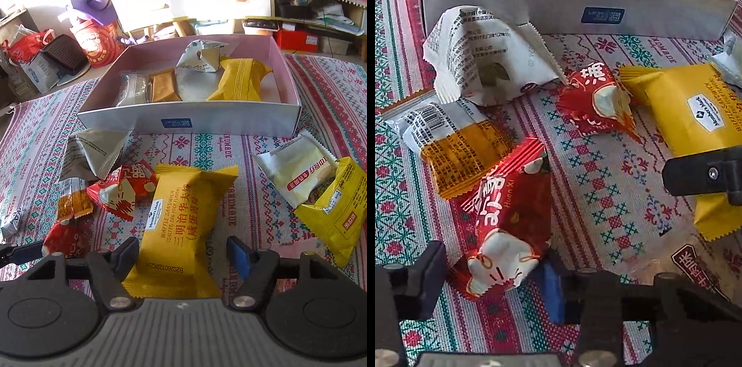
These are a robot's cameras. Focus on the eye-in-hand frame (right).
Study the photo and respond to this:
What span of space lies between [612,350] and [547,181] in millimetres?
85

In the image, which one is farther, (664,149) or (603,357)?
(664,149)

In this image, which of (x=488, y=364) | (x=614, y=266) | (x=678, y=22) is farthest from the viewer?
(x=678, y=22)

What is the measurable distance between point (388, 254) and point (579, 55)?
17.3 centimetres

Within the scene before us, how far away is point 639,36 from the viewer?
267mm

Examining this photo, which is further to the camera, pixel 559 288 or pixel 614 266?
pixel 614 266

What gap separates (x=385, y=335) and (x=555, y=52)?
0.693 feet

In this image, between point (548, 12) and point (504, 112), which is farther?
point (548, 12)

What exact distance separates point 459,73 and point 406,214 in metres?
0.072

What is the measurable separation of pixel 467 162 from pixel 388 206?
0.045m

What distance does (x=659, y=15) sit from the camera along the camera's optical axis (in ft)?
0.826

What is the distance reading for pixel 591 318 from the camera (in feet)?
0.259

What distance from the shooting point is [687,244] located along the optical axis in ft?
0.588

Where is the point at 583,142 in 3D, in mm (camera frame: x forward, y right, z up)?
(200, 14, 22)

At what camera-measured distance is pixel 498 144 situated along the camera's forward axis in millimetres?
171

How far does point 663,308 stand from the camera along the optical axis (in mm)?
84

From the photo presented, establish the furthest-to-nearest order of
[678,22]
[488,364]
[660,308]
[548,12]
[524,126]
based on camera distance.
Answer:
[678,22], [548,12], [524,126], [660,308], [488,364]

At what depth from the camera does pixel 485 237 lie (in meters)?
0.130

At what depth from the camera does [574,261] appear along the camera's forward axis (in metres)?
0.167

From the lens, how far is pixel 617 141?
0.205m

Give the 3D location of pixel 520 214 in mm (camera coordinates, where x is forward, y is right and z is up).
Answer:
(135, -14, -11)

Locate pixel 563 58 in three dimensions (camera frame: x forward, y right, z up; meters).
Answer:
(0.235, 0.005, 0.082)

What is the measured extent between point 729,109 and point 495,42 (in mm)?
125
